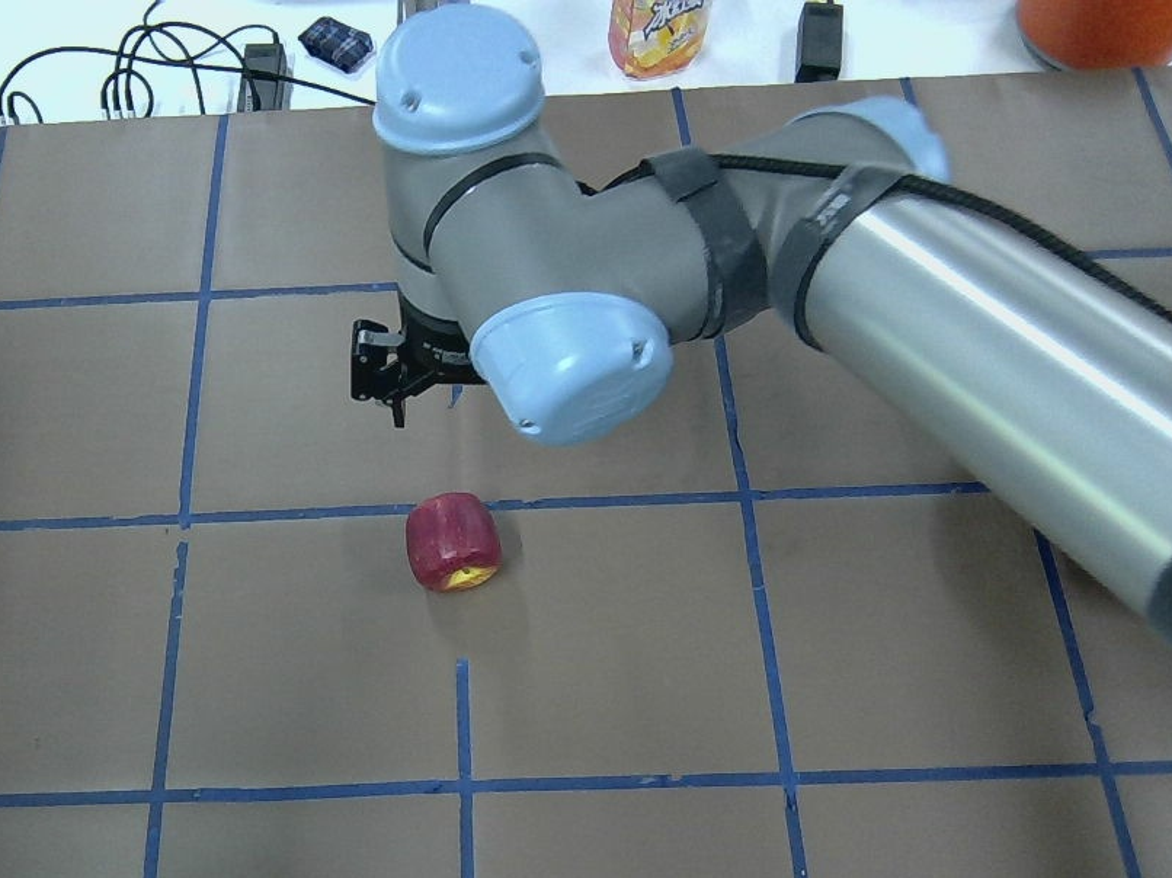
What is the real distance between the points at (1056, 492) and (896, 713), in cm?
51.8
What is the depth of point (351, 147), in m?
1.062
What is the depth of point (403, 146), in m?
0.465
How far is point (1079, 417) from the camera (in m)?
0.316
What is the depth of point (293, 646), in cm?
83.9
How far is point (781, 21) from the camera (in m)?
1.210
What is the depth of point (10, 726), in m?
0.827
